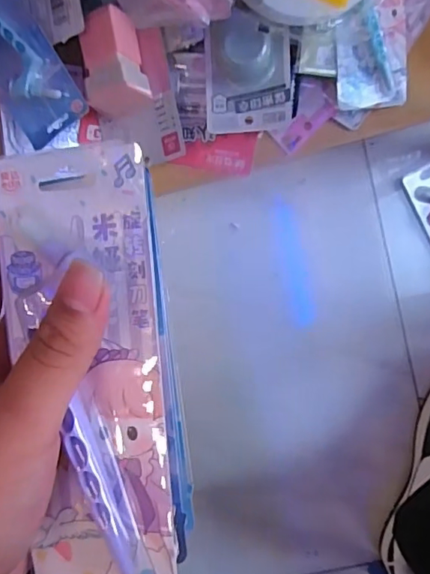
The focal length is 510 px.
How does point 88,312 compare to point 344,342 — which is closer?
point 88,312

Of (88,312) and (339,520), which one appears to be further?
(339,520)

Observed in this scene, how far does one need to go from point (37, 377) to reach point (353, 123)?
1.389 feet

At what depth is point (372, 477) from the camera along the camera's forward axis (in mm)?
640

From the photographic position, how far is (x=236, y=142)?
50.5 centimetres

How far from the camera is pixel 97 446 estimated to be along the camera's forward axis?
0.660 feet

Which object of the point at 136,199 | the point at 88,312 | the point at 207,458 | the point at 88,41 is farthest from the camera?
the point at 207,458

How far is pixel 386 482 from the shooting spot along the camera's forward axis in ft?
2.100

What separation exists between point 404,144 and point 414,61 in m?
0.113

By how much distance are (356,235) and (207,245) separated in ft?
0.585

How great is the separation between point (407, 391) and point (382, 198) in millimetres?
235

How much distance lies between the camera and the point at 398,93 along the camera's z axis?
1.588 feet

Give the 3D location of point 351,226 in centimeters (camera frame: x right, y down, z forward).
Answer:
(16.2, -7.1, 62.4)

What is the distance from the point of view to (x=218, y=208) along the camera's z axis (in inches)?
24.76

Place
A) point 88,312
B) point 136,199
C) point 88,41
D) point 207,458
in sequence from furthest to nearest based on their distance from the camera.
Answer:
point 207,458 → point 88,41 → point 136,199 → point 88,312

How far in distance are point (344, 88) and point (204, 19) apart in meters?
0.196

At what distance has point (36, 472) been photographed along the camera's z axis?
6.80 inches

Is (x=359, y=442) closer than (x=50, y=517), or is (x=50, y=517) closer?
(x=50, y=517)

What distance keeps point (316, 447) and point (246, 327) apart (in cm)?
17.4

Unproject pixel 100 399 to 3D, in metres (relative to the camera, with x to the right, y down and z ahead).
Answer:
(-0.047, 0.045, 0.203)

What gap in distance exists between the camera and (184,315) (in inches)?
24.65

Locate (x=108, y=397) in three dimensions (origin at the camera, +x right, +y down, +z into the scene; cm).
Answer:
(-4.3, 4.5, 20.2)

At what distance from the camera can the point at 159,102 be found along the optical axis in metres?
0.478
